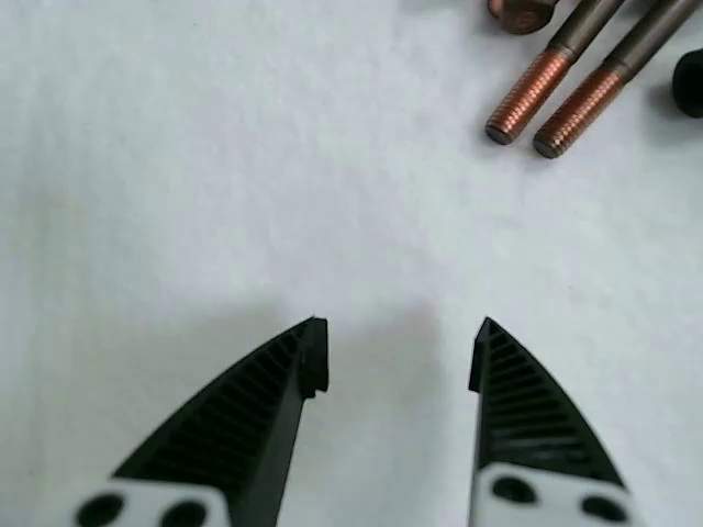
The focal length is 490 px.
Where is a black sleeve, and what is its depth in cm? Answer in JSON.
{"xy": [690, 82], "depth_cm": 13.6}
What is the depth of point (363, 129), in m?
0.15
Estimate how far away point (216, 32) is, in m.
0.16
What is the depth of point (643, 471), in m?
0.13
